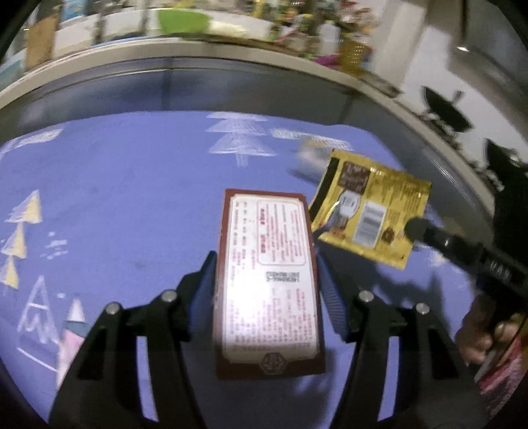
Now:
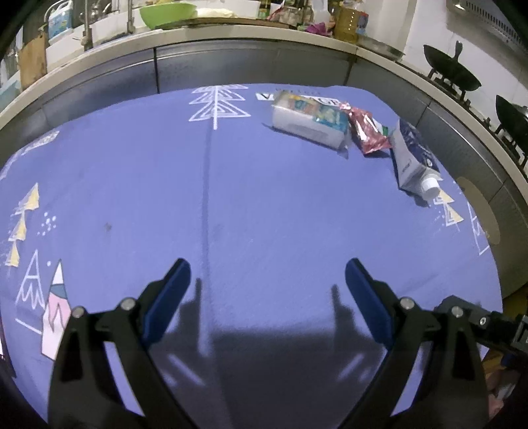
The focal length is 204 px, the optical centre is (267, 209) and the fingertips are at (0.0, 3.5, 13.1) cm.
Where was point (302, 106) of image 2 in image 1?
[324, 156]
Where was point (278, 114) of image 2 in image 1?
[305, 164]
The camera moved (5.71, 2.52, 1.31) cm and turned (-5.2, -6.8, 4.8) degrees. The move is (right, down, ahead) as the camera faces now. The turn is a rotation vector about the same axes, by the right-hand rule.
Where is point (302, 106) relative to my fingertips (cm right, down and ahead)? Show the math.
In image 1: (324, 156)
Lens distortion: large, but it has little effect on this depth
Corrected for the turn = (324, 156) rotated by (5.2, 6.8, -4.8) degrees = (347, 127)
Shift in x = 347 - 302 = 45 px
Pixels from centre = 347 - 267 = 80 px
Depth = (focal length × move right - pixels from centre × move ahead) / shift = (204 × 5.71 - 80 × 1.31) / 45 = (1164.84 - 104.8) / 45 = 1060.04 / 45 = 23.6 cm
Right of the camera ≈ 4.5 cm
Down from the camera ≈ -13.2 cm
From the fingertips = (right, down, depth) - fingertips = (4.5, -13.2, 23.6) - (0.0, 3.5, 13.1) = (4.5, -16.7, 10.5) cm
Is that point where the fingertips would close? no
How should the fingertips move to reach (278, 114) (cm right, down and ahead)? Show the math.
In image 1: (305, 164)
Lens distortion: small
Corrected for the turn = (305, 164) rotated by (5.2, 6.8, -4.8) degrees = (327, 138)
Shift in x = 327 - 278 = 49 px
Pixels from centre = 327 - 267 = 60 px
Depth = (focal length × move right - pixels from centre × move ahead) / shift = (204 × 5.71 - 60 × 1.31) / 49 = (1164.84 - 78.6) / 49 = 1086.24 / 49 = 22.2 cm
Right of the camera ≈ 1.3 cm
Down from the camera ≈ -11.1 cm
From the fingertips = (right, down, depth) - fingertips = (1.3, -11.1, 22.2) - (0.0, 3.5, 13.1) = (1.3, -14.6, 9.1) cm
Is that point where the fingertips would close? no
